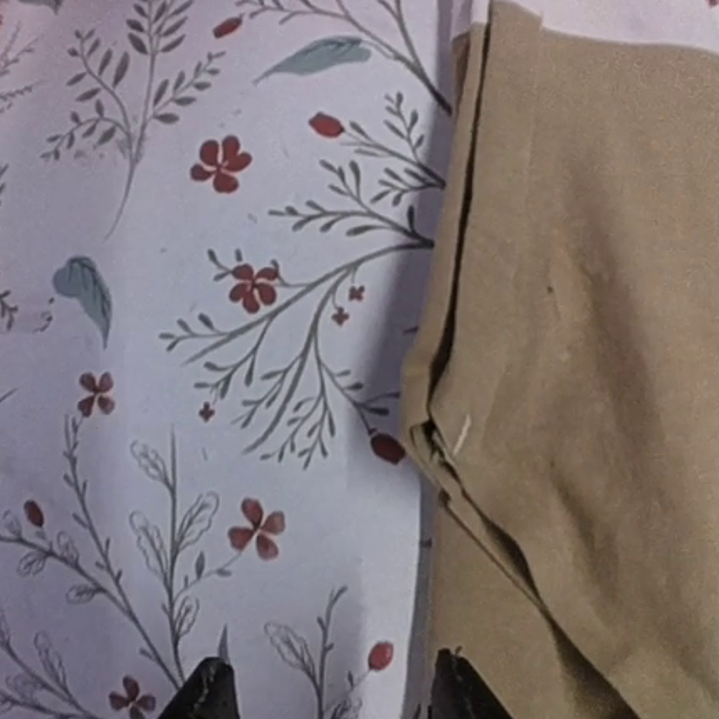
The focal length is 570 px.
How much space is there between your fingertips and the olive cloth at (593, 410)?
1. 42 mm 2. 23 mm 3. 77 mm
3
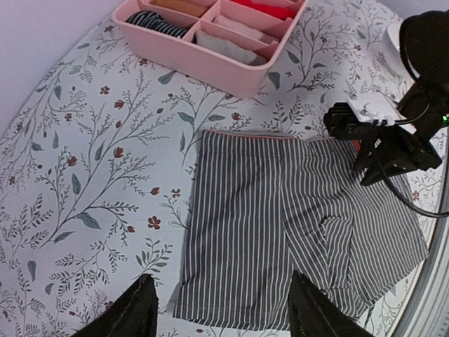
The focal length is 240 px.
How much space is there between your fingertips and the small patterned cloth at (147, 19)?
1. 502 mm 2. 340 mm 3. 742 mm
2
